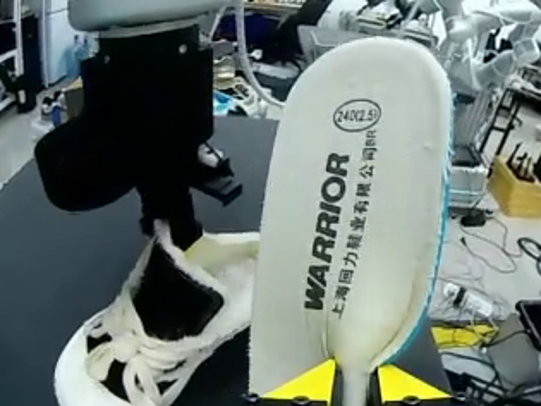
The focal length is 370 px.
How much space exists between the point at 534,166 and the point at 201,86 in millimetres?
2485

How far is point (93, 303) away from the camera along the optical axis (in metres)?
0.36

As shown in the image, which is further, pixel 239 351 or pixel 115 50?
pixel 239 351

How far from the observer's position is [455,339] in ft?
3.73

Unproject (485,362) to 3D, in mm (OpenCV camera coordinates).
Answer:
(701, 539, 978)

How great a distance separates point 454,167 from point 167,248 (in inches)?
69.87

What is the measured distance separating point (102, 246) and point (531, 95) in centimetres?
247.3

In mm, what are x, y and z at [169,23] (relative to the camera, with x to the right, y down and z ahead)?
(-56, -90, 165)

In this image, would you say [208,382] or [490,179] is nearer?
[208,382]

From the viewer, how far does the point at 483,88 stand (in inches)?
65.39

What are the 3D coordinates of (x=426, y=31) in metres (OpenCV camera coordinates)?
(1.532, -1.853, 3.275)

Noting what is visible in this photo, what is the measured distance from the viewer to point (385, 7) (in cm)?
183.2

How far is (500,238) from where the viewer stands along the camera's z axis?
174.3 centimetres

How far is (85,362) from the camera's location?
252mm

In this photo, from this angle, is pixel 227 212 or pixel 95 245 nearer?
pixel 95 245

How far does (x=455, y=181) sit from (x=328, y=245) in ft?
6.19

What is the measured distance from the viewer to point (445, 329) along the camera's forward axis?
1.21 meters

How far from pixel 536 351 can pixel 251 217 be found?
89.3 cm

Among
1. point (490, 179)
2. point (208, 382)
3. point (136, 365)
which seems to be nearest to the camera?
point (136, 365)

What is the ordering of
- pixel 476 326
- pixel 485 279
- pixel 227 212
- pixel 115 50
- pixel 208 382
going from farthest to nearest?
pixel 485 279, pixel 476 326, pixel 227 212, pixel 208 382, pixel 115 50

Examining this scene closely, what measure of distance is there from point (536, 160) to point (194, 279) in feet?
8.55

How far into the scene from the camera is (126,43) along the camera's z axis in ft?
0.55

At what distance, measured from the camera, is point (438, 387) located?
294mm
